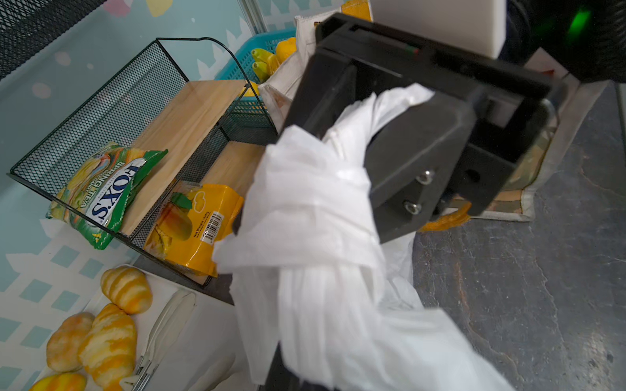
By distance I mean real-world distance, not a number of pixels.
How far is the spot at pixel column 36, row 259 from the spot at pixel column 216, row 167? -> ~33.1cm
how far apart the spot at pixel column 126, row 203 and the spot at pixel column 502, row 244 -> ~46.8cm
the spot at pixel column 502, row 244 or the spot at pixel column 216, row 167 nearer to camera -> the spot at pixel column 502, row 244
